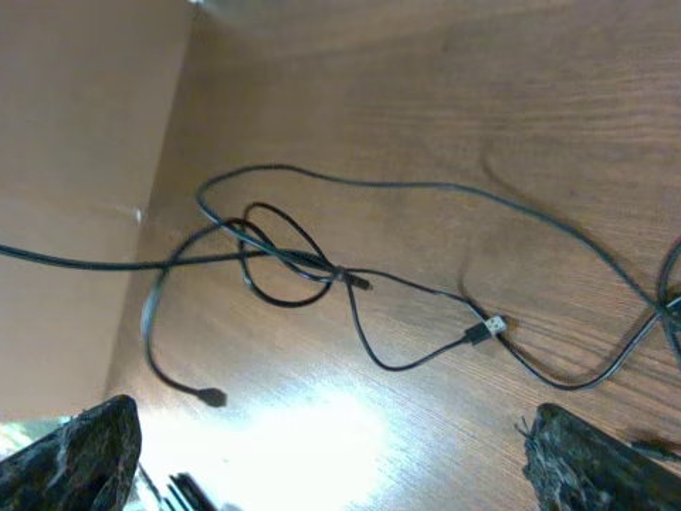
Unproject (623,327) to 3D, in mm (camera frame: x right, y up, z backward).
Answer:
(180, -45, -290)

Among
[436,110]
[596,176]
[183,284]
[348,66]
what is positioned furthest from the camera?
[183,284]

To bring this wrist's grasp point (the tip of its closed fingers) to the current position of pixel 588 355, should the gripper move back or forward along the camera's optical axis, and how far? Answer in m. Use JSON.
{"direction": "forward", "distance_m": 0.208}

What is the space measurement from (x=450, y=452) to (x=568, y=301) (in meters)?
0.148

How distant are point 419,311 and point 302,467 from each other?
0.700 feet

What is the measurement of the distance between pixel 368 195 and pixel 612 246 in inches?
9.16

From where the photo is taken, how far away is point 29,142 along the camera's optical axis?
74.0 cm

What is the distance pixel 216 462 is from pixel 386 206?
39.4cm

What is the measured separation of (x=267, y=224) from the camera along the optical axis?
0.589 metres

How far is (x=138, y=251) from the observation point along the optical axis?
887mm

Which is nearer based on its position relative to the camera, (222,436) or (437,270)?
(437,270)

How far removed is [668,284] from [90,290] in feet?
2.861

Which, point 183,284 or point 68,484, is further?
point 183,284

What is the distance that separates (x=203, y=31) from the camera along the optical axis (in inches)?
33.15

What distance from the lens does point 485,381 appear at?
349mm

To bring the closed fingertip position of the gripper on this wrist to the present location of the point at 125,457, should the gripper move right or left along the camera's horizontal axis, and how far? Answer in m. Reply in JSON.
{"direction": "left", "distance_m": 0.041}

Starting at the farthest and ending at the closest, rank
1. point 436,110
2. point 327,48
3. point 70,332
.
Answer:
point 70,332 > point 327,48 > point 436,110

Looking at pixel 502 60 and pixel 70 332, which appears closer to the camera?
pixel 502 60

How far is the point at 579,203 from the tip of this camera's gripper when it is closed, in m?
0.291

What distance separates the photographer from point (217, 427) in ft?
1.949

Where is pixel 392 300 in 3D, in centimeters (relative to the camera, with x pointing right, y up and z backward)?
(4.8, -4.1, -42.6)

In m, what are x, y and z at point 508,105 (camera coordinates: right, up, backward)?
(0.137, 0.122, -0.374)

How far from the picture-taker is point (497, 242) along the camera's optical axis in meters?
0.362

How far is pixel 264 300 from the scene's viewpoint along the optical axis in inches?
21.69

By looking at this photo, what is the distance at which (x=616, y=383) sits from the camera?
288 mm

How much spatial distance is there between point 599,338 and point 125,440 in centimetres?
29.9

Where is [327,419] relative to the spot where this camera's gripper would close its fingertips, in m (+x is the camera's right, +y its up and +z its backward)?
(-0.013, -0.129, -0.365)
